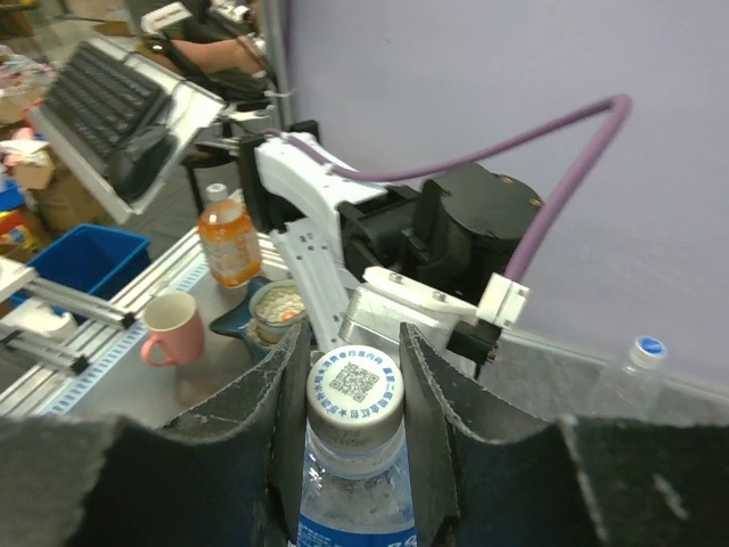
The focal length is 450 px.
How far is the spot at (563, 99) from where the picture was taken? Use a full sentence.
Along the camera's viewing axis, the spot at (563, 99) is 56.7 cm out.
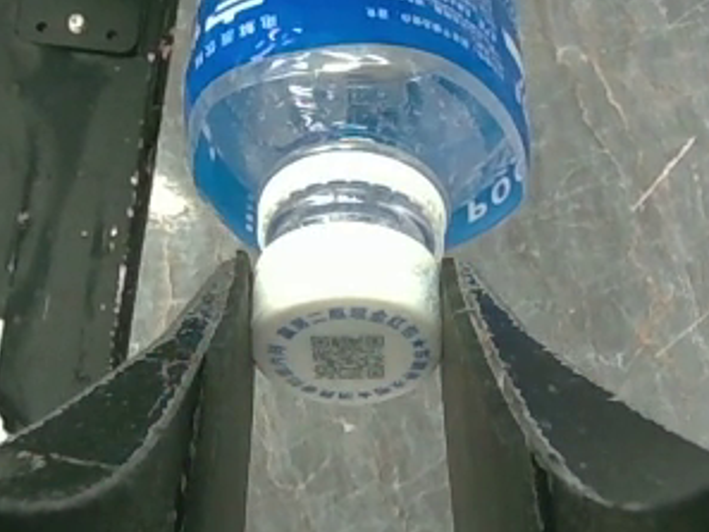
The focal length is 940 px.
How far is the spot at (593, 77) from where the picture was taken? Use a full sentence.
Along the camera's viewing axis, the spot at (593, 77) is 58.6 cm out.
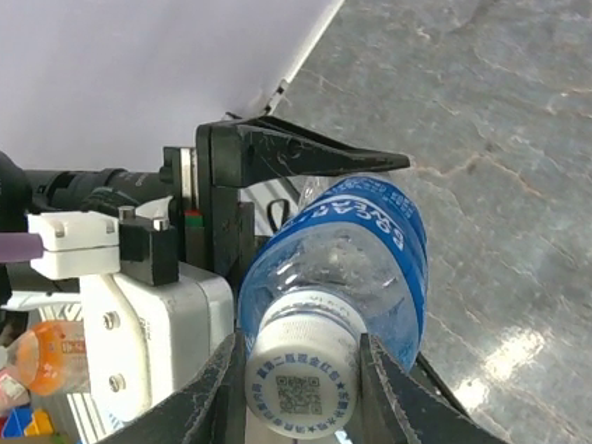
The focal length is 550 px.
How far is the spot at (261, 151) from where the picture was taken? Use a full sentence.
Along the camera's viewing axis, the spot at (261, 151) is 21.4 cm out.
